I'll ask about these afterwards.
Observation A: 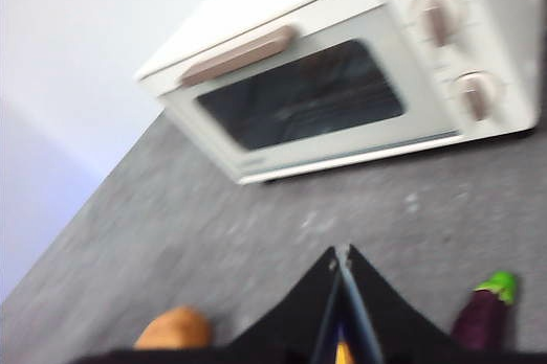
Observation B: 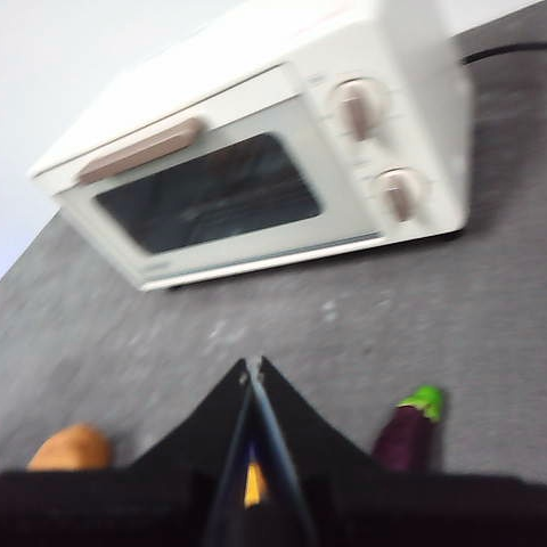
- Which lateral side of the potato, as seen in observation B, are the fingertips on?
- right
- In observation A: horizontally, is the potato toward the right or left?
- left
